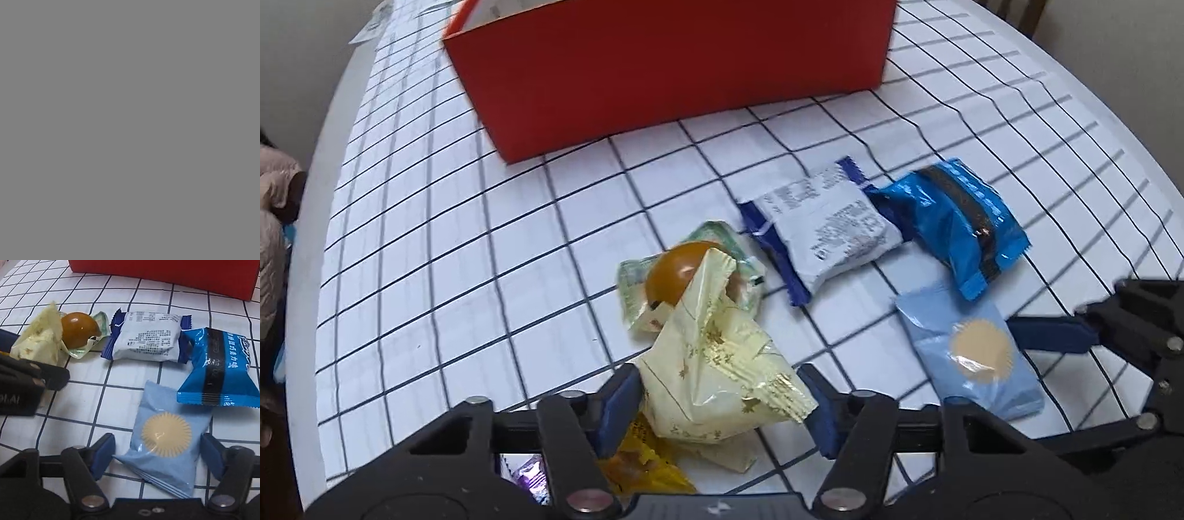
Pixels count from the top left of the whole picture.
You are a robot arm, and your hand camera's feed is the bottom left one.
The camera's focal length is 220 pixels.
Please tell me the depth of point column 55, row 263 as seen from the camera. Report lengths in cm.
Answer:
36.2 cm
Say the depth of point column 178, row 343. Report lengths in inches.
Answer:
7.8 in
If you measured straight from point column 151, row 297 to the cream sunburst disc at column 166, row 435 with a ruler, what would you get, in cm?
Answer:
19.3 cm
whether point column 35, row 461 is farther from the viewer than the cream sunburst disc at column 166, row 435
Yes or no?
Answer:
no
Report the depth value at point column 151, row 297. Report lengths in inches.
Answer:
10.3 in
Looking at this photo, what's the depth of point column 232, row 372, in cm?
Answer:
15.1 cm
